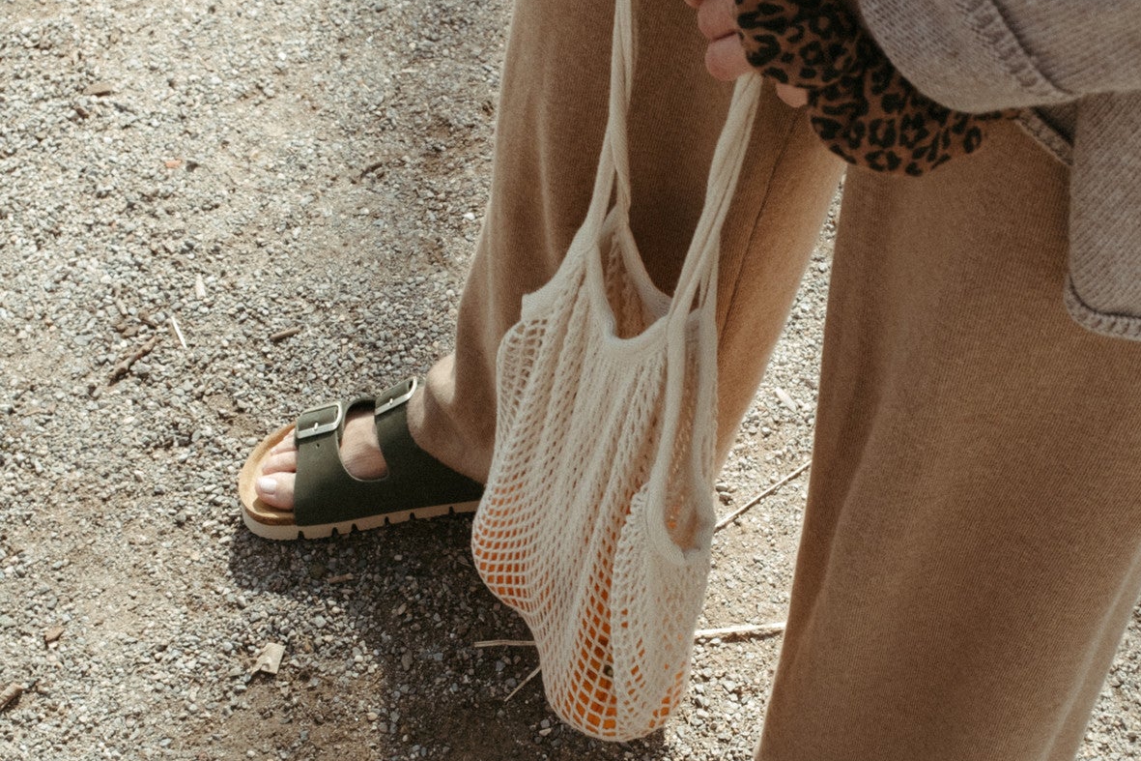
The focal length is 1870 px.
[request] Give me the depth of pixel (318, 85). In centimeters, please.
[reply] 210.5 centimeters
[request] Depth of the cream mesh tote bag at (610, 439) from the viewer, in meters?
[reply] 1.310 meters
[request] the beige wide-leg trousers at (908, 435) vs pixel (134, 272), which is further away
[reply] pixel (134, 272)
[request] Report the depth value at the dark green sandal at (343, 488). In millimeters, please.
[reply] 1724 millimeters
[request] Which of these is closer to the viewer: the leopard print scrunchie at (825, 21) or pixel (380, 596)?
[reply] the leopard print scrunchie at (825, 21)
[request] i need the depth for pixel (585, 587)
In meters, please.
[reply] 1.387 meters
